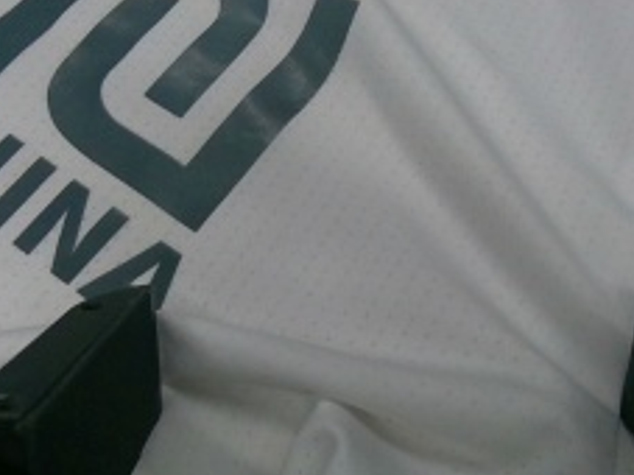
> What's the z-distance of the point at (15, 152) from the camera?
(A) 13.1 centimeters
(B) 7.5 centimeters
(A)
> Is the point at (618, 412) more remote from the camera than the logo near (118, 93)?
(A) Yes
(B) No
(B)
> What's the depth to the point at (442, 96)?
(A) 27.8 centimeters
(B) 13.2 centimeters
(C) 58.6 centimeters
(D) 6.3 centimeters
(B)
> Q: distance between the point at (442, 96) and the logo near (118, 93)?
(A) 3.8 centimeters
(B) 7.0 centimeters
(B)
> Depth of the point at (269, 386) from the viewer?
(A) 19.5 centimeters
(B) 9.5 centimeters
(B)
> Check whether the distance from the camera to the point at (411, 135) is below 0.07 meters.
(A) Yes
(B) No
(B)
